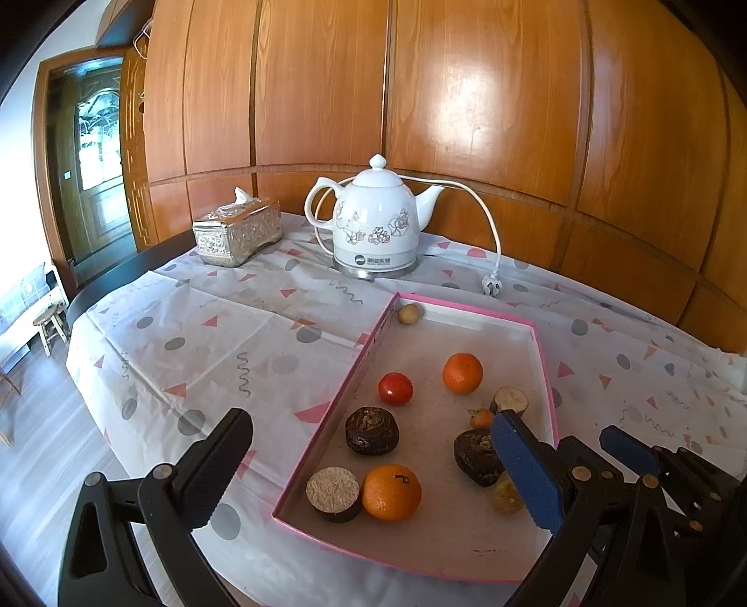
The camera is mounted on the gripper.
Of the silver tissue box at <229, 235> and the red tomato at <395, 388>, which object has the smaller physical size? red tomato
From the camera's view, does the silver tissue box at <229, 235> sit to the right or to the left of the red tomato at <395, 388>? left
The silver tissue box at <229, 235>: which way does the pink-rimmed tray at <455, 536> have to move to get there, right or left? left
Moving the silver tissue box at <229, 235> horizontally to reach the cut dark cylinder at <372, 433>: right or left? right
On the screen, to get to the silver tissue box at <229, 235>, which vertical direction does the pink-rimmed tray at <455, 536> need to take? up
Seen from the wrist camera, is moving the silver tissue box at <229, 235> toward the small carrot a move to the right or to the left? right
